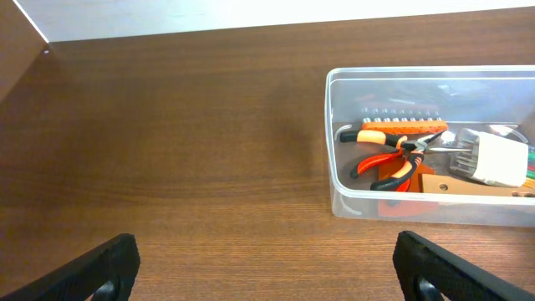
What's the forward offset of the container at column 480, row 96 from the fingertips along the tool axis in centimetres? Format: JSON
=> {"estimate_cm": 30.0}
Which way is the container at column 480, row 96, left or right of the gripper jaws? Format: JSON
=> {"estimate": "right"}
